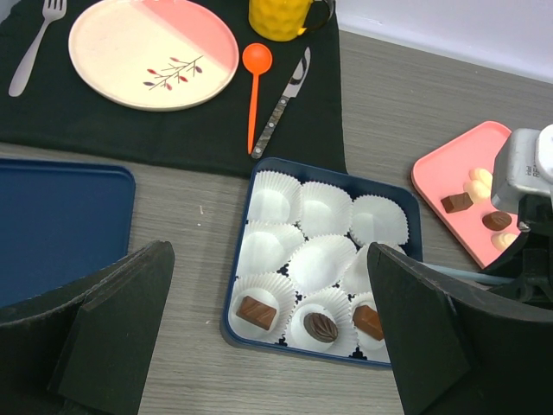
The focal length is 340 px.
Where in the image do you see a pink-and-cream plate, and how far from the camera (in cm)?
[151,52], 43.6 cm

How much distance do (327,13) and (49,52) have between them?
0.40 m

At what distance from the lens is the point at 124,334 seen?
102 mm

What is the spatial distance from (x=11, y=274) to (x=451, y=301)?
362 millimetres

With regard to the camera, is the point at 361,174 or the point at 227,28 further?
the point at 227,28

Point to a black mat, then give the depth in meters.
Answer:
(173, 130), 0.395 meters

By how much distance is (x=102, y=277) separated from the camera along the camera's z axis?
0.10 metres

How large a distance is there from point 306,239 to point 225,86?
22.8 cm

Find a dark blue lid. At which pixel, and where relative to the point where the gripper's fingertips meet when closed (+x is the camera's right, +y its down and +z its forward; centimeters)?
(52, 216), offset (-22.0, -1.1, 18.4)

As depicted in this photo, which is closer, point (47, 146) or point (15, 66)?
point (47, 146)

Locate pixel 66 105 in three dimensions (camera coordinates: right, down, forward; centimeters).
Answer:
(-23.9, -11.9, 38.1)

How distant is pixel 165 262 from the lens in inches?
5.52

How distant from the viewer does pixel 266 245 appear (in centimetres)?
36.2

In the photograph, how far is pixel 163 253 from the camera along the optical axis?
0.451ft

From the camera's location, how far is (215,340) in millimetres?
318

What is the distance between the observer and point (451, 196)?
0.43 metres

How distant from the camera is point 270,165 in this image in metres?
0.36

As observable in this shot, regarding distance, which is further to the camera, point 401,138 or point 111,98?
point 401,138

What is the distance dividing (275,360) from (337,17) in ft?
1.79

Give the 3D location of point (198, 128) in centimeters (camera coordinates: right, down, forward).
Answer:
(-9.4, -9.7, 40.4)
